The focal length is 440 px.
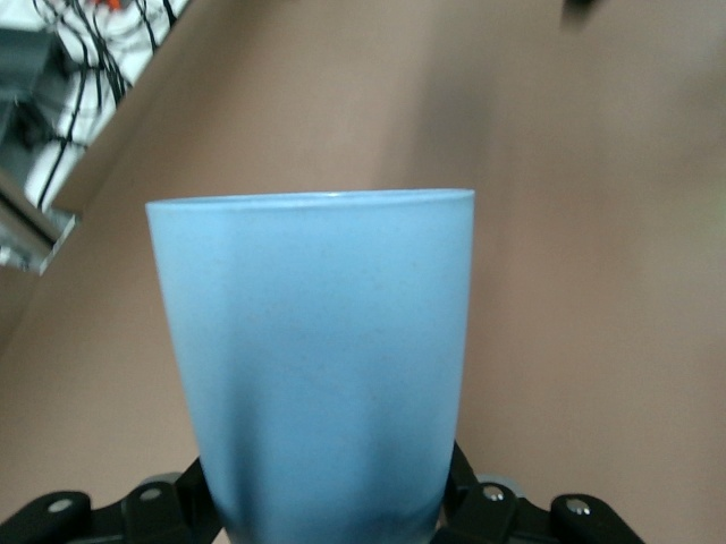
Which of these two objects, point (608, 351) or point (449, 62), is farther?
point (449, 62)

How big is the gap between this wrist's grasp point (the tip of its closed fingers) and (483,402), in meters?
0.35

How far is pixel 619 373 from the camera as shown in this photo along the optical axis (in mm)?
507

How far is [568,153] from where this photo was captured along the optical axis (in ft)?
2.05

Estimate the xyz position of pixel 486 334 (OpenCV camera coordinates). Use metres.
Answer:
(0.136, 0.066, 0.502)

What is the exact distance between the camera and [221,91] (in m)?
0.61

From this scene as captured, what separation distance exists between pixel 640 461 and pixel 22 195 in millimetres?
681

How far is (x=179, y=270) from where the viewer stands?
0.09 m

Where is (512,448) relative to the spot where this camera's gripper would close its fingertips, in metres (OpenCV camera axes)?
(0.163, 0.117, 0.294)

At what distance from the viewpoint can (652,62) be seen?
2.420 ft

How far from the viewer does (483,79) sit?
671 millimetres

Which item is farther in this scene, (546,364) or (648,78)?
(648,78)

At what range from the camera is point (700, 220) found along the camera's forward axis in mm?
606

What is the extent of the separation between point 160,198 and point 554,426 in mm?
520

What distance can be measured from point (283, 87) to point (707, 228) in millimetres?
625

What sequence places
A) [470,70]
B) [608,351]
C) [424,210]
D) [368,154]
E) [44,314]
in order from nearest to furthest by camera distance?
[424,210]
[44,314]
[608,351]
[368,154]
[470,70]

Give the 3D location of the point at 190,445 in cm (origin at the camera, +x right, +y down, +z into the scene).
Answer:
(-16.9, 16.2, 41.8)

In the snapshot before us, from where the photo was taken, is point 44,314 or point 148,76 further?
point 148,76

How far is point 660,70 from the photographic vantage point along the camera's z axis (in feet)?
2.40

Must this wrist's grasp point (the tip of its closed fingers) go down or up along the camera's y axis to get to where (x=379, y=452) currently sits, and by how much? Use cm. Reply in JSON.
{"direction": "up", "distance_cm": 2.3}

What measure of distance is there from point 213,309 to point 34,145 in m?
0.60

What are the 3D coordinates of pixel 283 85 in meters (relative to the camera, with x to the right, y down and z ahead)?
(-0.120, -0.274, 0.627)

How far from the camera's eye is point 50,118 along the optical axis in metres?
0.54

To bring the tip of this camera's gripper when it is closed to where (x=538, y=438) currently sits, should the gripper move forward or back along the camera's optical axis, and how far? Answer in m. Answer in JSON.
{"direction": "forward", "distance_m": 0.302}

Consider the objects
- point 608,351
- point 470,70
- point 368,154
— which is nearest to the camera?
point 608,351

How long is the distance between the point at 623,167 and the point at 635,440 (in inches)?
14.83

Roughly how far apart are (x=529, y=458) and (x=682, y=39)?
2.605 ft
